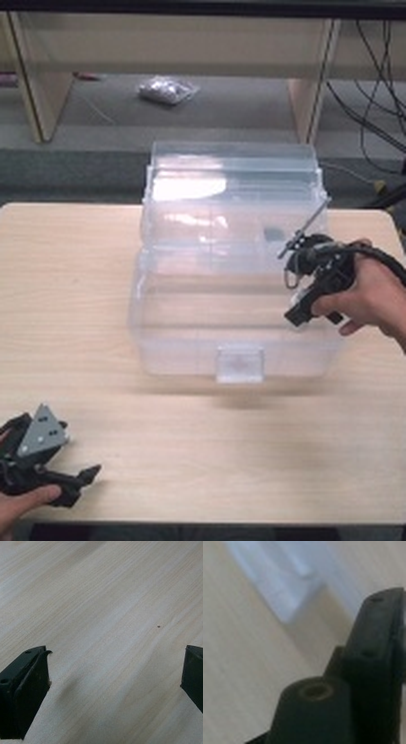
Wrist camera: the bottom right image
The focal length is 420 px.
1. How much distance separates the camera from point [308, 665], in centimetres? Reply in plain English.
Measured from the camera, point [308, 665] is 25.7 cm away.
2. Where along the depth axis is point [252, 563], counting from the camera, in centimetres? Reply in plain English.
The range from the camera to point [252, 563] is 20.3 cm.
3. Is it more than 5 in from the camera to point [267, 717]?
Yes
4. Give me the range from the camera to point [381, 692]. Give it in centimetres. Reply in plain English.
The camera is separated from point [381, 692] by 7.6 cm.
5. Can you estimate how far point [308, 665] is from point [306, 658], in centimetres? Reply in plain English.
Point [306, 658] and point [308, 665] sit about 0.5 cm from each other.
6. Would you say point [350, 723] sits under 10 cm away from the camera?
Yes
